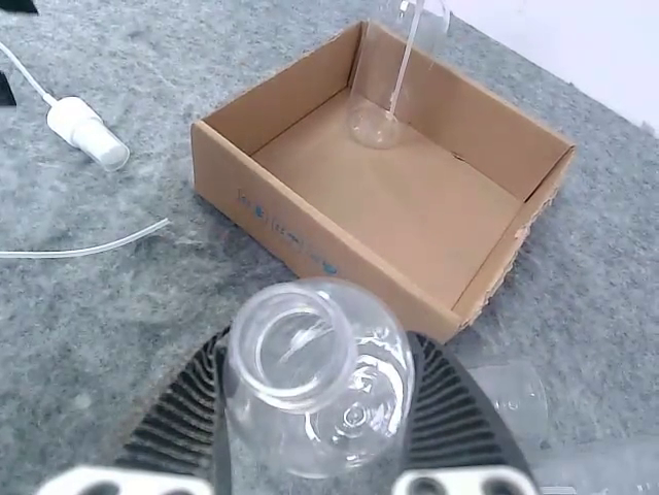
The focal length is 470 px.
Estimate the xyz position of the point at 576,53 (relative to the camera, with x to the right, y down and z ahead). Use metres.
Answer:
(0.243, -0.187, 0.453)

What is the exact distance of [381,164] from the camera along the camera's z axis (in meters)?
0.34

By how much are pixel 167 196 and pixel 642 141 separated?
42.2 centimetres

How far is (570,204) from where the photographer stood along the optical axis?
1.169 ft

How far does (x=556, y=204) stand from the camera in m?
0.35

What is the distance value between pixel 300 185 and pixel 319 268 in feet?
0.27

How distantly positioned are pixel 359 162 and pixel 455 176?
0.240ft

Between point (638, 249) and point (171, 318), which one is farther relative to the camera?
point (638, 249)

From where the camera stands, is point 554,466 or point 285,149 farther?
point 285,149

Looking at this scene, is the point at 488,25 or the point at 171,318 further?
the point at 488,25

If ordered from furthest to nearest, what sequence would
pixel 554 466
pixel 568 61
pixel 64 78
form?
pixel 568 61 → pixel 64 78 → pixel 554 466

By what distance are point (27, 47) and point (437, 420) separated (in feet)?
1.28

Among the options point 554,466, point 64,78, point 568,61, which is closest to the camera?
point 554,466

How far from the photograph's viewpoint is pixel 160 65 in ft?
1.17

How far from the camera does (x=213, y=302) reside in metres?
0.25

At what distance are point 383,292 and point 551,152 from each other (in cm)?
17.5

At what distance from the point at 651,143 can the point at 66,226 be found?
0.49 metres

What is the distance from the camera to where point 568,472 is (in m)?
0.24

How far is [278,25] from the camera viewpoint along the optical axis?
414mm

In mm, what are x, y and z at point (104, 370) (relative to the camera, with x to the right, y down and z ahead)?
(-106, 59, 225)

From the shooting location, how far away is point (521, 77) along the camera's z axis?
0.45m

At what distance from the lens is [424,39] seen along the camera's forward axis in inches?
11.59

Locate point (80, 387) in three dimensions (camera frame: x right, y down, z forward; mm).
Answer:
(-115, 66, 220)
